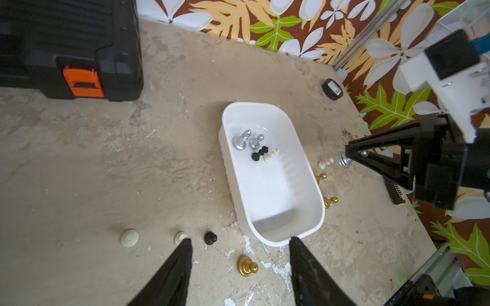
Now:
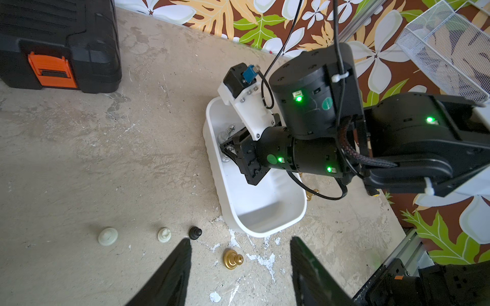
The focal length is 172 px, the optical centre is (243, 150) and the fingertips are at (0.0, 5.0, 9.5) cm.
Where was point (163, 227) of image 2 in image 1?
[180, 231]
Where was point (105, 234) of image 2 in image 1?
[127, 236]
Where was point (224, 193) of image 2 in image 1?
[238, 196]
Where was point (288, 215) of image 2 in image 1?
[305, 223]
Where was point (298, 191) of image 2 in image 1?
[315, 198]
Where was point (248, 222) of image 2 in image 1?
[263, 228]
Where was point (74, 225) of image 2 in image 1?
[100, 226]
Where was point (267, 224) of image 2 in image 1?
[283, 231]
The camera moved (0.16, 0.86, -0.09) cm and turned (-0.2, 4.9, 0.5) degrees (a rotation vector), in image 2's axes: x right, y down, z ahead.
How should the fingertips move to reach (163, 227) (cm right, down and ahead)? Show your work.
Match in image 1: (180, 231)
Lens distortion: small
With the camera's turn undone = (180, 231) rotated by (0.2, -4.9, -0.5) degrees = (164, 234)
Parallax in y = 234 - 227 = 7 px, too small to triangulate
Depth by eye ~ 25.5 cm
Right of the camera ~ -11.8 cm
Down from the camera ~ 10.7 cm
From the fingertips = (right, down, depth) - fingertips = (-11.8, 10.7, 25.5) - (0.0, 5.0, 9.5) = (-11.8, 5.7, 16.0) cm
Between the fingers? no
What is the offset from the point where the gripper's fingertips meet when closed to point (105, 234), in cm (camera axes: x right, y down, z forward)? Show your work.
Match in image 1: (127, 236)
Lens distortion: small
With the camera's turn undone = (127, 236) rotated by (0.2, -4.9, -0.5) degrees = (105, 242)
Parallax in y = 242 - 234 = 8 px, too small to triangulate
Depth by eye ~ 21.5 cm
Right of the camera ~ -17.2 cm
Down from the camera ~ 10.0 cm
From the fingertips = (right, down, depth) - fingertips = (-17.2, 10.0, 21.5) - (0.0, 5.0, 9.5) = (-17.2, 5.0, 12.0) cm
Between the fingers? no
